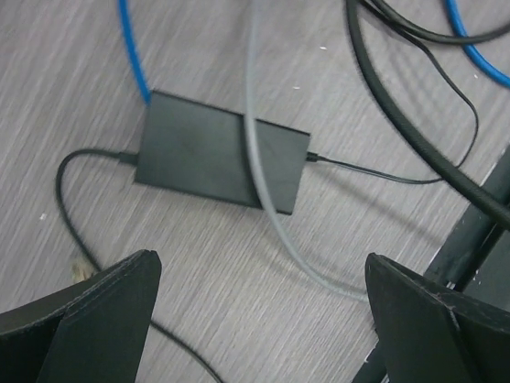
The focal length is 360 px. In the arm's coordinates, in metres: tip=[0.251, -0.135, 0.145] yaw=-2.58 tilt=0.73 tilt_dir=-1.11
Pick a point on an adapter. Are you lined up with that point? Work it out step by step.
Adapter: pixel (219, 159)
Where the gripper would land if lowered vertically: (248, 215)
Gap right in the image ≈ -0.020 m
Gap up in the image ≈ 0.042 m
Image right, in the arm's axes = (cos(yaw), sin(yaw)) = (cos(-2.58), sin(-2.58)) = (-0.846, -0.533)
Image up, in the arm's axes = (-sin(yaw), cos(yaw)) = (0.533, -0.846)
Move = gap right × image right + gap up × image up = -0.020 × (-0.846, -0.533) + 0.042 × (0.533, -0.846) = (0.039, -0.025) m
Target = tip + move = (0.251, -0.135) + (0.039, -0.025) = (0.290, -0.160) m
Distance to move = √(0.039² + (-0.025)²) = 0.046 m
Lined up (within 0.02 m)? 0.046 ≥ 0.02, so no
